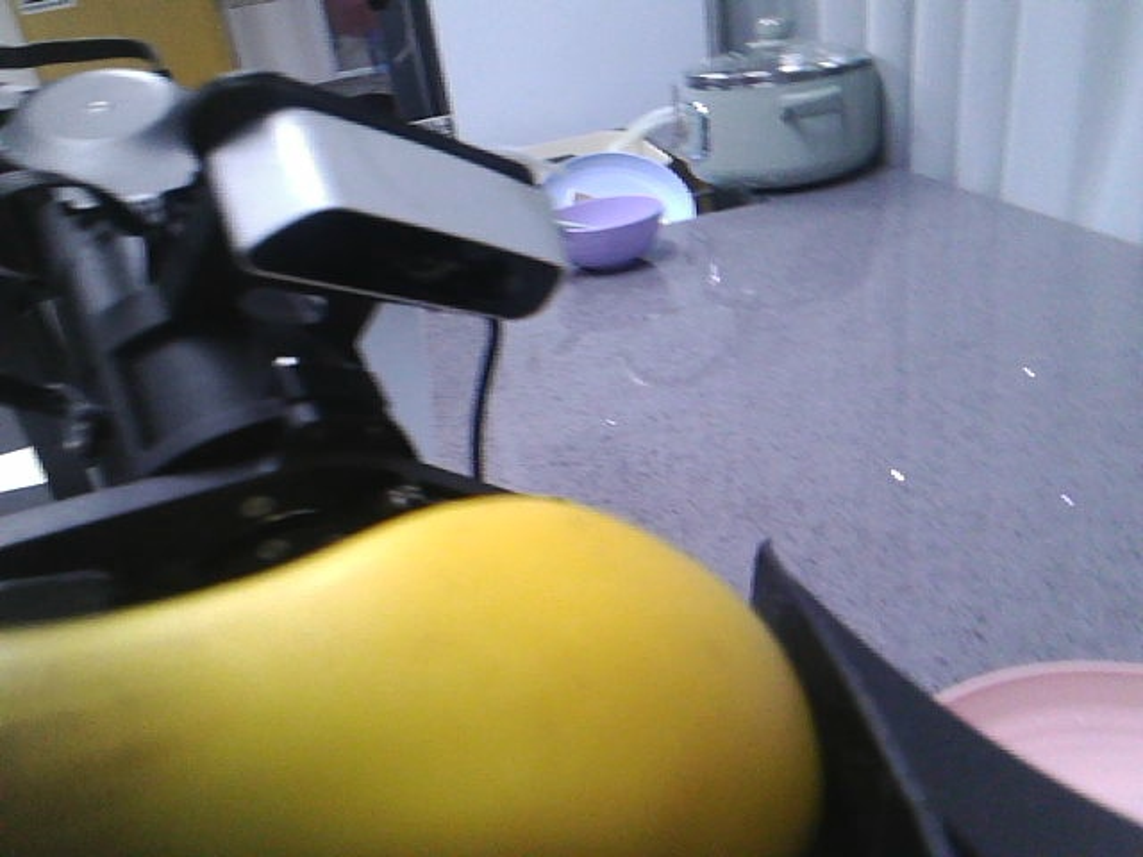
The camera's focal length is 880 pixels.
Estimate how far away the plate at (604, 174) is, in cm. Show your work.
Physical size ≈ 18.8 cm
Opposite edges: (552, 175), (690, 193)
Size in the image = √((690 − 552)² + (193 − 175)²) = 139 px
Distance = focal length × physical size / size in the image = 880 × 18.8 / 139 = 119.0 cm
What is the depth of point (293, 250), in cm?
15.4
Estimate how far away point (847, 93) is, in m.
1.038
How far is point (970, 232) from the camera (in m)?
0.862
